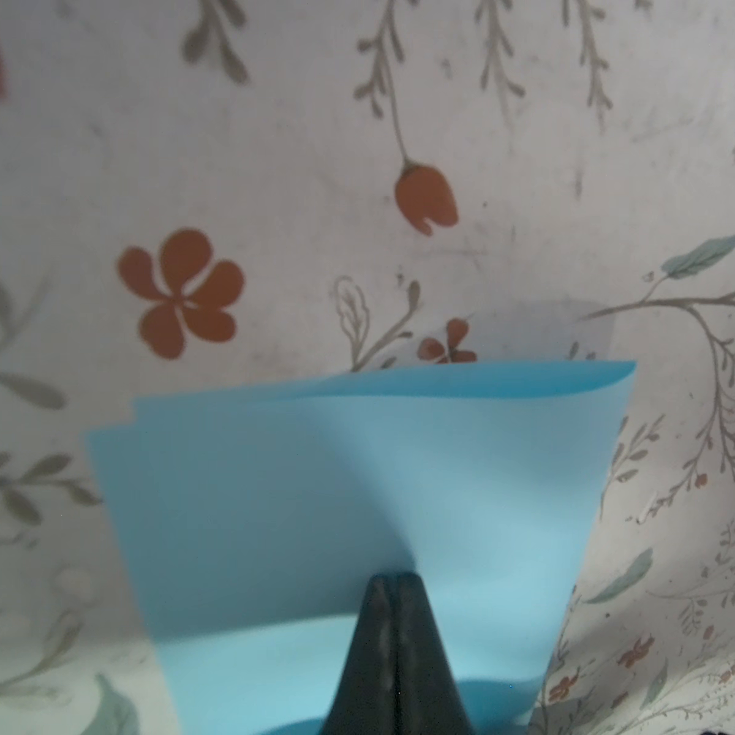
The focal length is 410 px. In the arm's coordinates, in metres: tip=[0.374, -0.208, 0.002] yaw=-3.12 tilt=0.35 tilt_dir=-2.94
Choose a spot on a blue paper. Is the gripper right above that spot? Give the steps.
Blue paper: pixel (275, 491)
Going straight down, the gripper lands at: (390, 589)
Error right in the picture ≈ -0.022 m
Error up in the picture ≈ 0.034 m
Picture right, in the arm's axes = (cos(yaw), sin(yaw)) = (cos(-3.12), sin(-3.12)) = (-1.000, -0.022)
Picture up, in the arm's axes = (-sin(yaw), cos(yaw)) = (0.022, -1.000)
Move = error right × picture right + error up × picture up = -0.022 × (-1.000, -0.022) + 0.034 × (0.022, -1.000) = (0.023, -0.034) m
Target = tip + move = (0.374, -0.208) + (0.023, -0.034) = (0.397, -0.242) m
Length of the move = √(0.023² + (-0.034)²) = 0.041 m
Lined up (within 0.02 m)? 0.041 ≥ 0.02, so no
